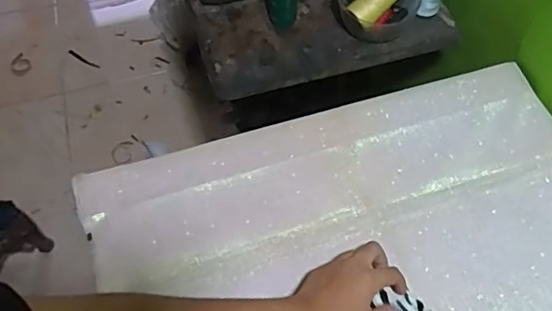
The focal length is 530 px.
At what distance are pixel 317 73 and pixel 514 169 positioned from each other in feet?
0.97

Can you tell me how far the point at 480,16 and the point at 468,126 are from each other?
21.6 centimetres

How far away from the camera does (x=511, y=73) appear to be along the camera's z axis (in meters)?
0.72

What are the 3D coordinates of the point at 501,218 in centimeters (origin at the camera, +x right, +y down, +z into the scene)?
(27.1, 7.4, 63.4)

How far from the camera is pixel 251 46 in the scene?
78.9 centimetres

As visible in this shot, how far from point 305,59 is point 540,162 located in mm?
349

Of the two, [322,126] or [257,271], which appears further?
[322,126]

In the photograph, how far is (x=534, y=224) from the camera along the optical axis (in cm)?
62.6

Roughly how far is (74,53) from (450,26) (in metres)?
1.30

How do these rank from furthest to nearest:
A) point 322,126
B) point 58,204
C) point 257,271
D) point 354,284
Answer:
point 58,204
point 322,126
point 257,271
point 354,284

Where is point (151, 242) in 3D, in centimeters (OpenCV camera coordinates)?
(-13.7, 9.5, 62.3)

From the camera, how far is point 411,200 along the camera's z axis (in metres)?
0.65

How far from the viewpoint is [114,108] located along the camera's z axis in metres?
1.63

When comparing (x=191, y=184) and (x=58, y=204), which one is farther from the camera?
(x=58, y=204)

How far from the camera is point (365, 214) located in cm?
64.2

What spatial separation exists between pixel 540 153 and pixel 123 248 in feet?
1.71

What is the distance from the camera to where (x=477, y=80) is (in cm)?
72.4

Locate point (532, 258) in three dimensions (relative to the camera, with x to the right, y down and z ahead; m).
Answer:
(0.292, 0.116, 0.605)

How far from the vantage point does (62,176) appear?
4.993ft

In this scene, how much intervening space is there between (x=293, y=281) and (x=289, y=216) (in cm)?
7.5

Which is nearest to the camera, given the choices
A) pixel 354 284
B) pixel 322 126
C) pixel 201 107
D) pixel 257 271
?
pixel 354 284

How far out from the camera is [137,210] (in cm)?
64.0

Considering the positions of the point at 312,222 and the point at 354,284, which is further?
the point at 312,222
